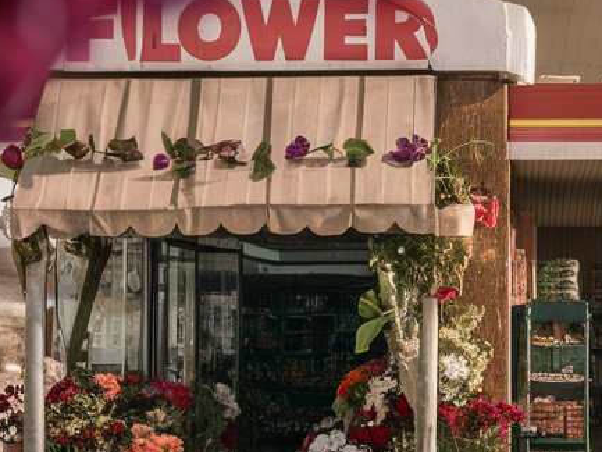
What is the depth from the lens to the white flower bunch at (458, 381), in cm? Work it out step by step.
Edges: (454, 352), (454, 404)
True size across the view ~ 31.7 cm
Size in the image = 404 - 352 = 52 px
Focal length ~ 1620 px
Distance = focal length * true size / size in the image = 1620 * 31.7 / 52 = 987.6 cm
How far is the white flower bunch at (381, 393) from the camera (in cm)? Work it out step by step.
Edges: (388, 368), (376, 425)
True size across the view ~ 36.5 cm
Size in the image = sqrt((388 - 376)**2 + (425 - 368)**2) = 58 px
Distance = focal length * true size / size in the image = 1620 * 36.5 / 58 = 1019.5 cm
